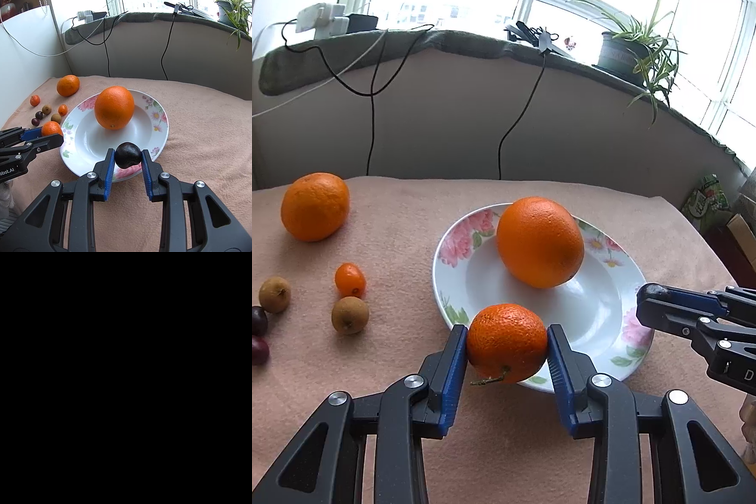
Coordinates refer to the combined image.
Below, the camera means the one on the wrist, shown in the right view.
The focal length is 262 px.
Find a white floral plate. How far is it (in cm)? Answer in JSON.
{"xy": [598, 322], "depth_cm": 20.0}
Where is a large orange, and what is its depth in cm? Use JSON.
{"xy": [540, 242], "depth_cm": 17.6}
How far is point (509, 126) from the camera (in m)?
0.409
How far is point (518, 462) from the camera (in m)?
0.119
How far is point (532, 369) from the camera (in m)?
0.104
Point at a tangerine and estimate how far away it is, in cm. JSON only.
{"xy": [506, 342], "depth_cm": 9.9}
